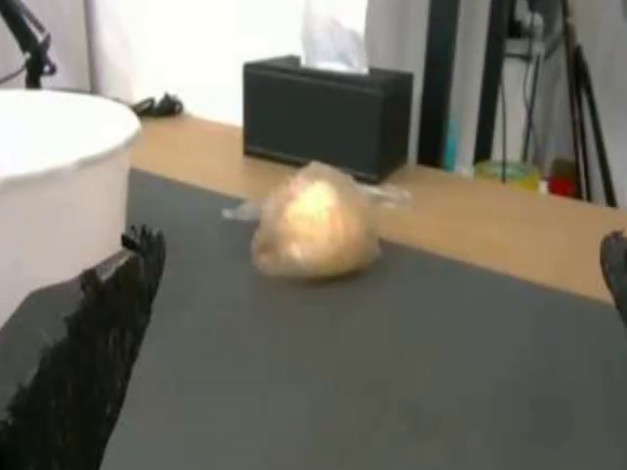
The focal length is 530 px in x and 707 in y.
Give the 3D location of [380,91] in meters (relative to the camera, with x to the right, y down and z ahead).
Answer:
(0.081, -0.130, 0.631)

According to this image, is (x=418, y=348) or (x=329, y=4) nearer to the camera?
(x=418, y=348)

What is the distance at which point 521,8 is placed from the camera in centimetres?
191.6

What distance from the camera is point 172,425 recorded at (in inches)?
12.27

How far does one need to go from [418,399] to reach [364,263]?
0.140m

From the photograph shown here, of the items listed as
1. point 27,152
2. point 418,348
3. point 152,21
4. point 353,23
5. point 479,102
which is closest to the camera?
point 418,348

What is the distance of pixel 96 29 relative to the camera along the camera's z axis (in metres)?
1.000

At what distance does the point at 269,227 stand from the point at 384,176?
274 millimetres

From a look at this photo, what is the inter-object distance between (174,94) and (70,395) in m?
0.906

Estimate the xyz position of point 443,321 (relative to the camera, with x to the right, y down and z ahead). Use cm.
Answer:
(10.2, 5.1, 40.7)

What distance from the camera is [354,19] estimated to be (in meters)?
0.674

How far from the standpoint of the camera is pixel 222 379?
1.137 feet

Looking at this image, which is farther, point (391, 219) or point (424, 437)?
point (391, 219)

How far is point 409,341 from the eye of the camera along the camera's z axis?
385mm

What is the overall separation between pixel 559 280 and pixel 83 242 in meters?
0.396

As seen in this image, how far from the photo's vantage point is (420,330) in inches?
15.69

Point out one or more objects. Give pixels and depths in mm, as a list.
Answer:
- black tissue box (327, 115): 671 mm

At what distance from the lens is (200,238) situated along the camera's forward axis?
514 millimetres
